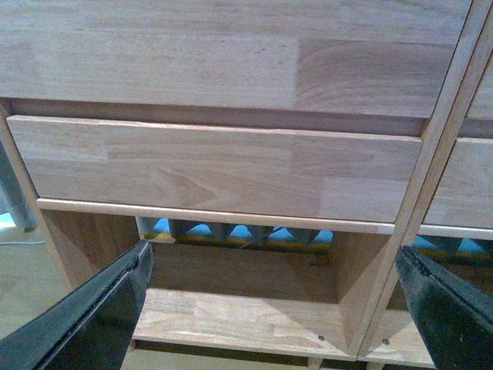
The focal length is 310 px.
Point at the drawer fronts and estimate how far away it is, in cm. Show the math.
Position in the image: (216, 166)
Opposite edges: (22, 155), (407, 180)
Span in the image = √((407 - 22)² + (180 - 155)²) = 386 px
Physical span ≈ 54.3 cm
Distance from the camera = focal length · physical span / span in the image = 310 · 54.3 / 386 = 43.6 cm
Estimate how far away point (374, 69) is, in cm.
33.6
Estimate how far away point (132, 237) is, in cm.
85.8
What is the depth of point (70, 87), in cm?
37.9
